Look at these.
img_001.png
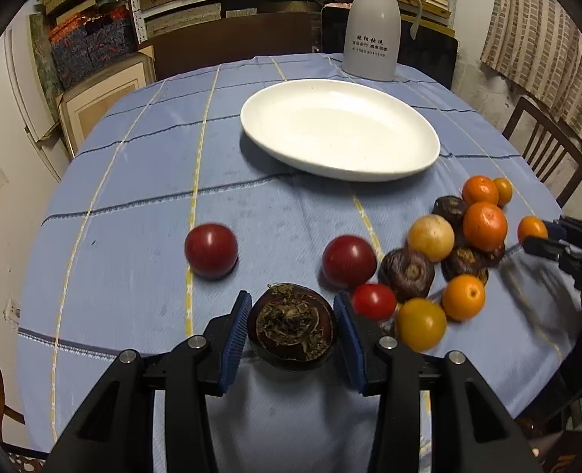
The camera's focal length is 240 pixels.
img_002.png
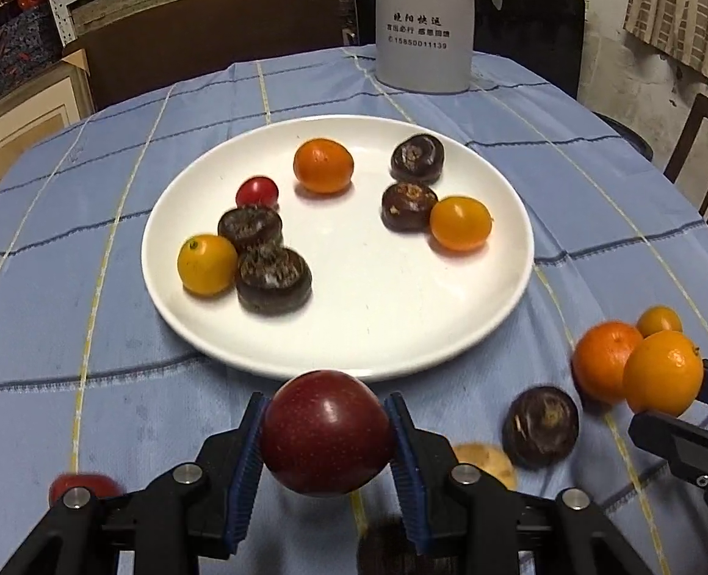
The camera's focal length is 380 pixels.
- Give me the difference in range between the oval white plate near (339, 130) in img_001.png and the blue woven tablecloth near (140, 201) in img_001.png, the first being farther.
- roughly 61 millimetres
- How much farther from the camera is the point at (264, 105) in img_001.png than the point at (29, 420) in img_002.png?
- 130 millimetres
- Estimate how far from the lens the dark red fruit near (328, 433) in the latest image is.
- roughly 87 millimetres
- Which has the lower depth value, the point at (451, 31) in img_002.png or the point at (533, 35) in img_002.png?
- the point at (451, 31) in img_002.png
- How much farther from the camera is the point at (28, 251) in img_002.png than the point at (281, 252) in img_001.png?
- 84 millimetres
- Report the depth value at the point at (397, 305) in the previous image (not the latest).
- roughly 158 millimetres
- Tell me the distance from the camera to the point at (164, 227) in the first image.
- roughly 206 millimetres
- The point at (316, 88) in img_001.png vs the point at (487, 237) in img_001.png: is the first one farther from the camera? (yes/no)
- yes
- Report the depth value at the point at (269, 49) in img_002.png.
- roughly 1000 millimetres
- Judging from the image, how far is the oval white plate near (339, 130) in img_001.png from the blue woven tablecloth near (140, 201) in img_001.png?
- roughly 261 millimetres
